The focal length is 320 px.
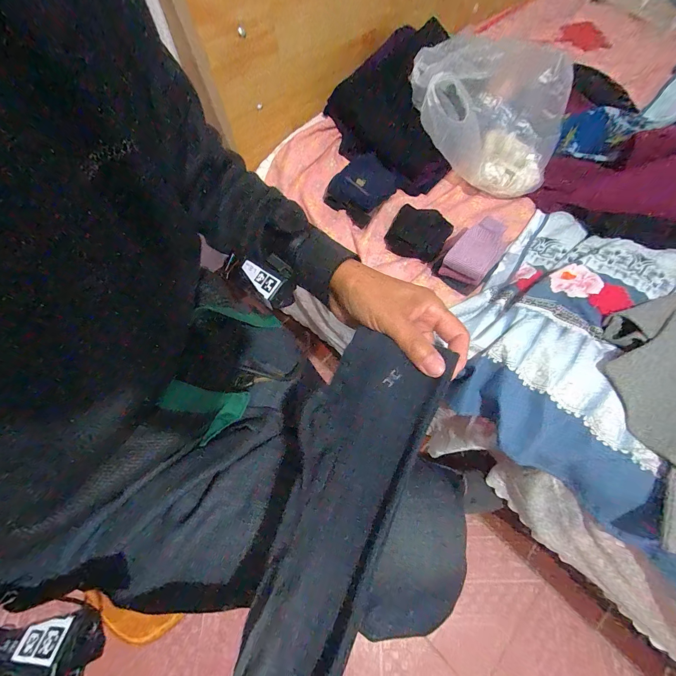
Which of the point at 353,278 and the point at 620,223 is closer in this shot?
the point at 353,278

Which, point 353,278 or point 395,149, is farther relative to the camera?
point 395,149

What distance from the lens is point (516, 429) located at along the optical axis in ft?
1.807

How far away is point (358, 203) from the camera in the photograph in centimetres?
66.6

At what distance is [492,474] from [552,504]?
4.79 inches

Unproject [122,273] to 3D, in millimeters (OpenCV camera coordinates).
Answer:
(-222, -66, 331)

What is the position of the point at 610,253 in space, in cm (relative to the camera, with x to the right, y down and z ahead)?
(52.0, -16.1, 61.3)

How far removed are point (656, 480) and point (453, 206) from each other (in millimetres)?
605

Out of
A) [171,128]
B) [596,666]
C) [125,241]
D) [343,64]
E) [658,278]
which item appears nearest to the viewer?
[171,128]

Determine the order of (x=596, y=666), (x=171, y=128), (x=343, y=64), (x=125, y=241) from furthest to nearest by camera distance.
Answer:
(x=596, y=666)
(x=343, y=64)
(x=125, y=241)
(x=171, y=128)

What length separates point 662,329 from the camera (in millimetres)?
508

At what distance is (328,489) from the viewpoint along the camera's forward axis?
13.18 inches

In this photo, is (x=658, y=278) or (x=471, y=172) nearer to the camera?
(x=658, y=278)

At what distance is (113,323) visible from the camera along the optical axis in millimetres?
334

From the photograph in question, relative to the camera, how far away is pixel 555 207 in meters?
0.734

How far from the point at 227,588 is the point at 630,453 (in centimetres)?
58.4

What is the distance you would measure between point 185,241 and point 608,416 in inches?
25.21

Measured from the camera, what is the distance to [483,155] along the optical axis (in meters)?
0.691

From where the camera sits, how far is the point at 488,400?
570 millimetres

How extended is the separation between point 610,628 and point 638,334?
754 mm

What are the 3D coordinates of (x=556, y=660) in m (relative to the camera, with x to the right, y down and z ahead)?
(0.505, 0.746, 0.742)

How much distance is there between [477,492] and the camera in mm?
736

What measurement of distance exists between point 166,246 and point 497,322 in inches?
21.01
